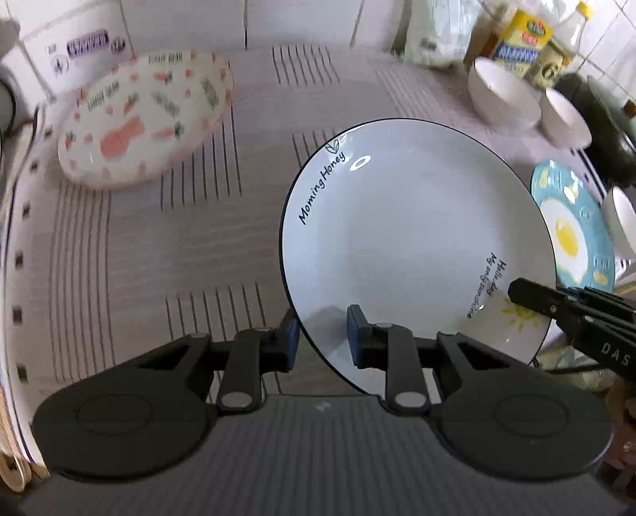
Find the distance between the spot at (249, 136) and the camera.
0.269 m.
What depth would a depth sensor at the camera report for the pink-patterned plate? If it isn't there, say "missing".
0.254 m.
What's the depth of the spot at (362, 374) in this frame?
0.147 m.
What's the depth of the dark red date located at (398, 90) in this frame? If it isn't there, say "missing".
missing
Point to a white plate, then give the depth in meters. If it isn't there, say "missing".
(413, 237), 0.201 m
